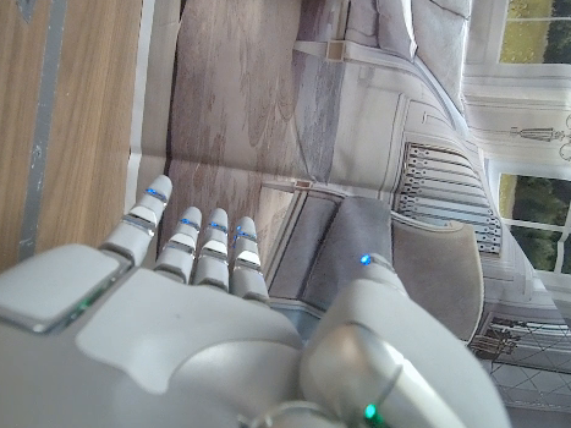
the spot at column 554, row 36-the spot at column 115, row 174 closer to camera:
the spot at column 115, row 174
the spot at column 382, row 39 depth (from camera):
423 millimeters
the spot at column 159, row 87 range from camera:
372 millimeters
Distance (the spot at column 89, row 39, the spot at column 382, row 39):
381 millimeters
distant one of the spot at column 389, row 31, the spot at column 89, row 39:
the spot at column 389, row 31
lens-to-spot at column 67, row 92 distance:
210 millimeters
